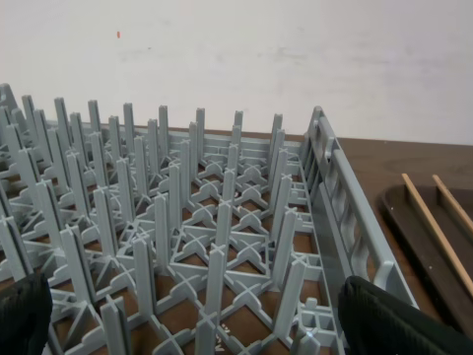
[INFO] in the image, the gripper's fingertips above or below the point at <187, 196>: below
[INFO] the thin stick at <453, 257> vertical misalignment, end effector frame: 14 centimeters down
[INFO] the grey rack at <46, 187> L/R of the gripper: left
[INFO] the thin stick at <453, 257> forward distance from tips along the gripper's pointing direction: 18 centimeters
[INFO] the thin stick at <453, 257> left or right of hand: right
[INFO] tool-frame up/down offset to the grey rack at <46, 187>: 6 centimeters down
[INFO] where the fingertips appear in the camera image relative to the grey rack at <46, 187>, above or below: below
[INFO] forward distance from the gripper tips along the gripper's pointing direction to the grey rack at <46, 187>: 17 centimeters
